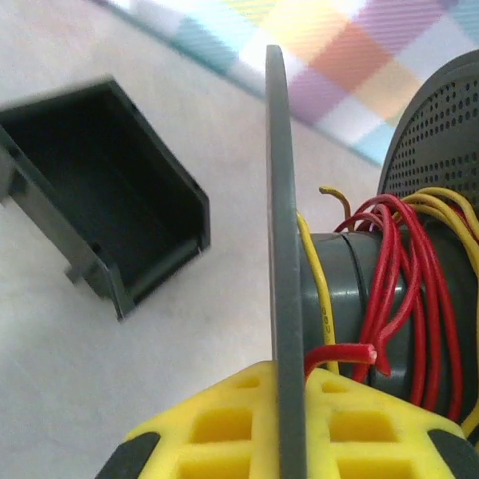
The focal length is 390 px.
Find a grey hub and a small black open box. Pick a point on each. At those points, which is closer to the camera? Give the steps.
Grey hub: pixel (360, 289), depth: about 12.3 cm
Small black open box: pixel (96, 215), depth: about 37.8 cm
Compare the depths: 12.3 < 37.8
Closer: grey hub
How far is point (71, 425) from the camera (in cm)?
30.8
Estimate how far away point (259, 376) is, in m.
0.083
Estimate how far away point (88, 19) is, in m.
0.457
